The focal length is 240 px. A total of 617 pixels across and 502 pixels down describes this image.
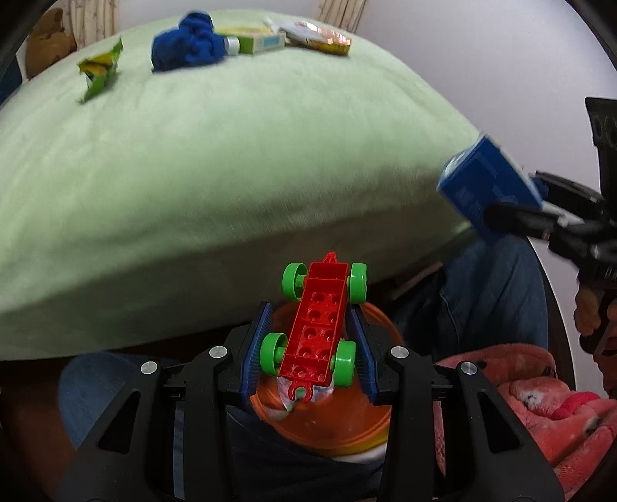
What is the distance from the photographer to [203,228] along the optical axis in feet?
0.46

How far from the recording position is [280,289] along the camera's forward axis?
268mm

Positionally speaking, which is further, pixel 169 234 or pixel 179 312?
pixel 179 312

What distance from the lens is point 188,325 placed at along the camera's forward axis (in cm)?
26.2

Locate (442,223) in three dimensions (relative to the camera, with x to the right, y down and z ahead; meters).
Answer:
(0.179, -0.037, 0.286)

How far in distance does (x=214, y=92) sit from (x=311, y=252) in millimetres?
172

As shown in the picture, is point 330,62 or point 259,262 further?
point 330,62

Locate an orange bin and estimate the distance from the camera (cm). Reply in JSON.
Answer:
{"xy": [346, 433], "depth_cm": 27.6}

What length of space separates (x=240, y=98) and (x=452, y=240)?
37.6cm

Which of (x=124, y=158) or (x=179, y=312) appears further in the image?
(x=179, y=312)

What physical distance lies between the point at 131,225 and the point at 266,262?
11.6cm

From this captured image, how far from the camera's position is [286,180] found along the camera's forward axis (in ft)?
0.49

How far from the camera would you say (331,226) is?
0.19 metres

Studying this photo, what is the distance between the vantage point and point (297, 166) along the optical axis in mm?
150

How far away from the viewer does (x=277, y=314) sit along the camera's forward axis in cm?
31.8

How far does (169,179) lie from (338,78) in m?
0.22

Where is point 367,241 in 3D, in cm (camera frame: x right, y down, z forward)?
(6.1, -1.0, 24.8)

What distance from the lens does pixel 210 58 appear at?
0.20 metres
